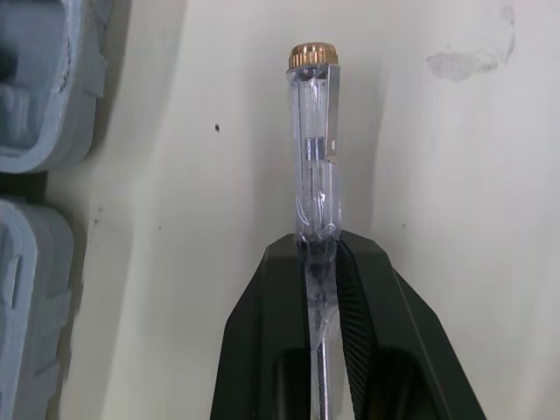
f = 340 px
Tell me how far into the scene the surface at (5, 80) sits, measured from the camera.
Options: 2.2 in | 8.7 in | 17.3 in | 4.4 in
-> 4.4 in
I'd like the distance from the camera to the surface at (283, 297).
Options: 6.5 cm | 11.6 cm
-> 6.5 cm
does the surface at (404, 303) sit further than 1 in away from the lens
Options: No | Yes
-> Yes
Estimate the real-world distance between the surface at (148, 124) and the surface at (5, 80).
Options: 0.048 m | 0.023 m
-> 0.048 m
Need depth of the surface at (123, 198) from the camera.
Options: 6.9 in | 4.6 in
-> 4.6 in
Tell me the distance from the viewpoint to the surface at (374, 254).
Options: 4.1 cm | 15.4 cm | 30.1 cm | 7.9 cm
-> 7.9 cm
